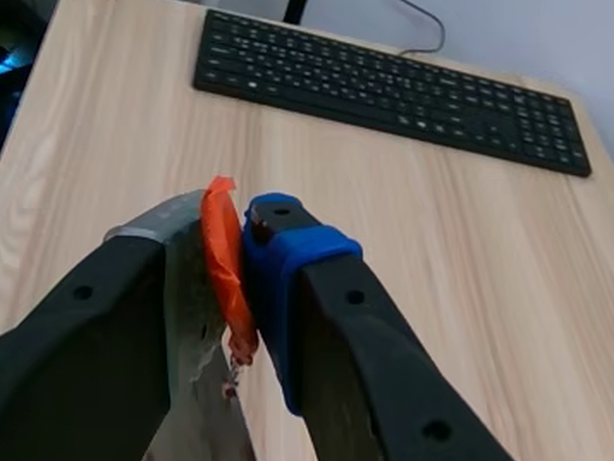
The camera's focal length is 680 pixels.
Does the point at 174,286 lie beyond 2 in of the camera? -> yes
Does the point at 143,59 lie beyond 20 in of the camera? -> yes
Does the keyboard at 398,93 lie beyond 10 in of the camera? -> yes
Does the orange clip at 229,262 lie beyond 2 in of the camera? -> yes
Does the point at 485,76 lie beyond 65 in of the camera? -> no
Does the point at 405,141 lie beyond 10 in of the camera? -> yes
